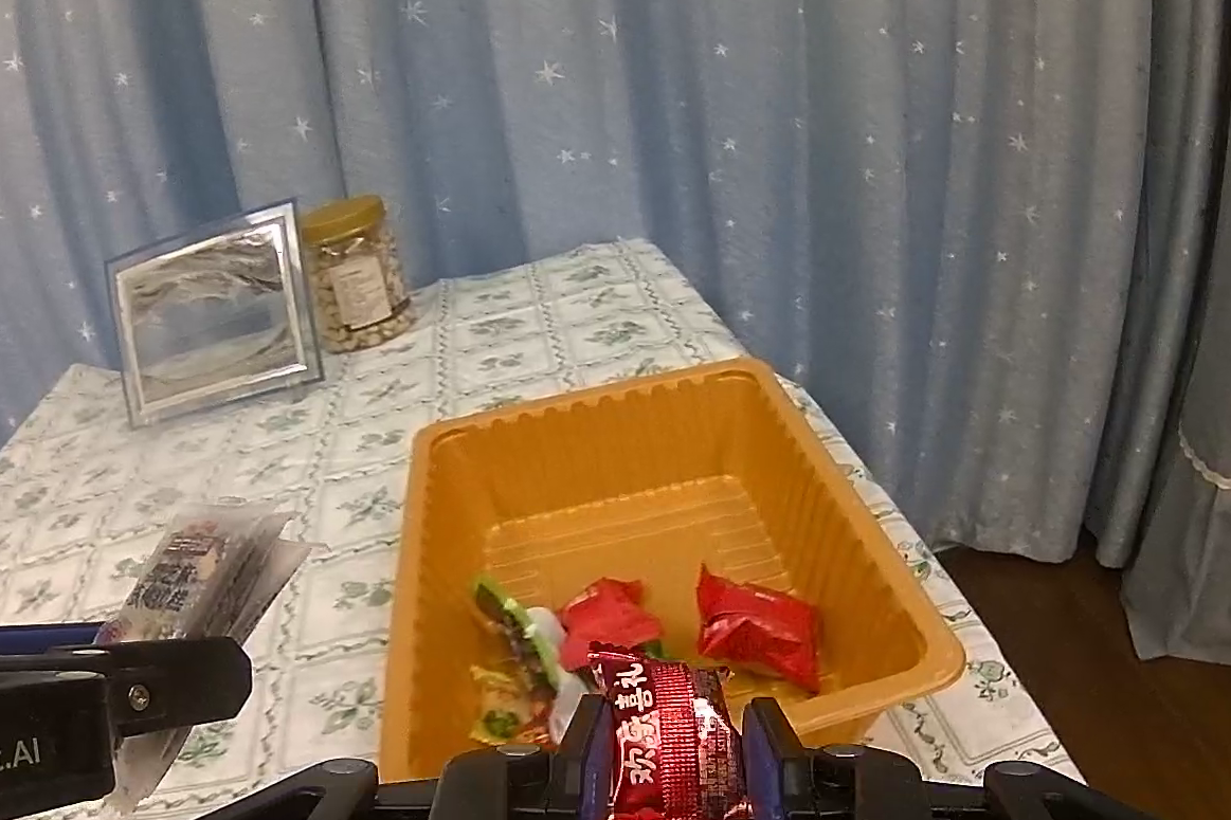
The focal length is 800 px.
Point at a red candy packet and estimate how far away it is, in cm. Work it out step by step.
Position in the image: (759, 627)
Edge pixels: (699, 608), (816, 648)
Size in pixels = sqrt((816 - 699)**2 + (648 - 608)**2) = 124 px
Real size ~ 5.5 cm
Distance = focal length * real size / size in pixels = 800 * 5.5 / 124 = 35.5 cm
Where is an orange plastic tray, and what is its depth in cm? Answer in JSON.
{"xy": [653, 479], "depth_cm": 48.1}
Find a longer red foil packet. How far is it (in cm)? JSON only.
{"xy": [676, 743], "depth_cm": 13.6}
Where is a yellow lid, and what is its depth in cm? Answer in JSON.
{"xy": [347, 217], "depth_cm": 66.7}
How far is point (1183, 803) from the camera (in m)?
1.03
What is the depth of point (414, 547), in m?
0.36
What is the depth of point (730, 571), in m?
0.42
